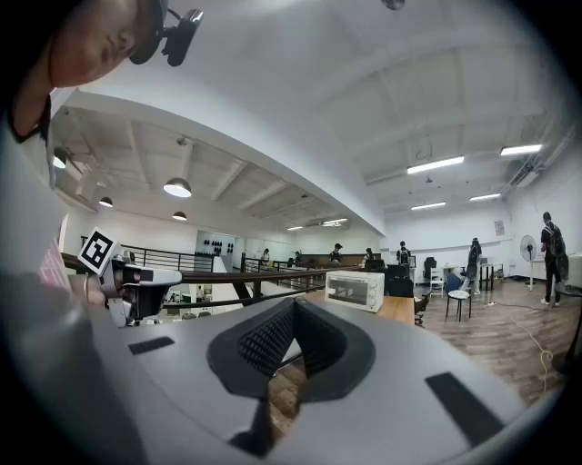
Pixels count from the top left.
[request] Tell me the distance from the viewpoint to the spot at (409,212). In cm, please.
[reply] I'd say 437.8 cm.
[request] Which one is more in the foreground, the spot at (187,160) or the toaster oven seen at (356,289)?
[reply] The toaster oven seen at (356,289).
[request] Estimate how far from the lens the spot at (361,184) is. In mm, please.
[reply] It's about 3275 mm away.
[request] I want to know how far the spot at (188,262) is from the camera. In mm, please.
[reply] Somewhere near 5033 mm.
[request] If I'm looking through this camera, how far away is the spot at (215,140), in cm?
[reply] 101.1 cm, roughly.
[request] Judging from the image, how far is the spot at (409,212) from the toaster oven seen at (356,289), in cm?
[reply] About 546.5 cm apart.
